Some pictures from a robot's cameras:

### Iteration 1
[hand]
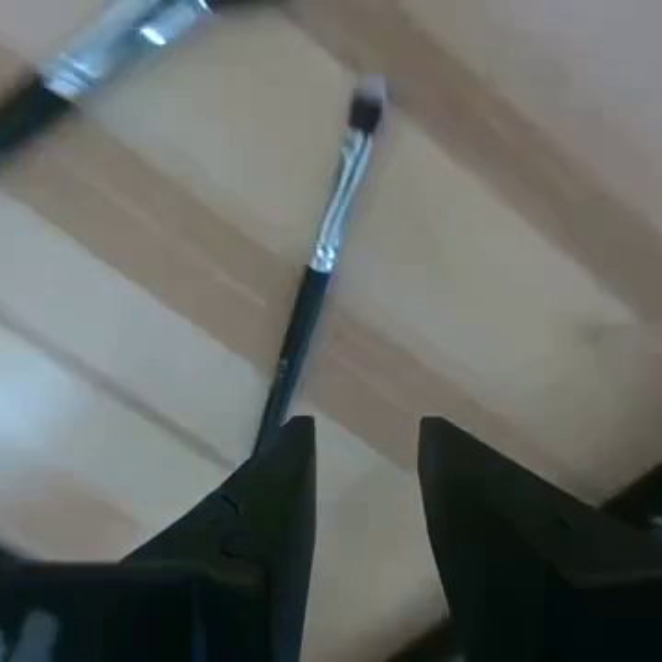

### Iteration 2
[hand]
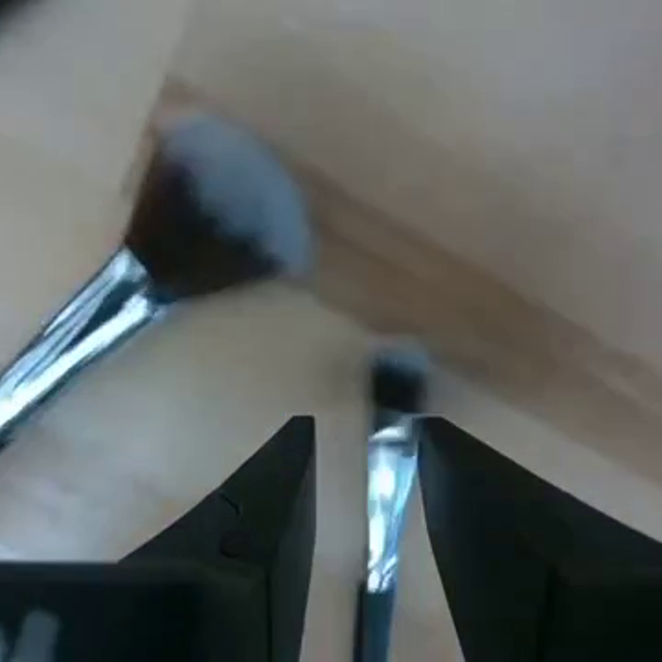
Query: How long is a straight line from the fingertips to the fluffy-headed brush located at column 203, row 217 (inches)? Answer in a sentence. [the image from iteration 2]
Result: That's about 1.9 inches.
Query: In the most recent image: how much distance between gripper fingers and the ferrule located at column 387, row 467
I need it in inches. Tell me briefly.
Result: Estimated at 0.7 inches.
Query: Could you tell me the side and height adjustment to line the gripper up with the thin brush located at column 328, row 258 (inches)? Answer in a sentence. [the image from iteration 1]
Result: The offset is 0.2 inches left and 0.5 inches up.
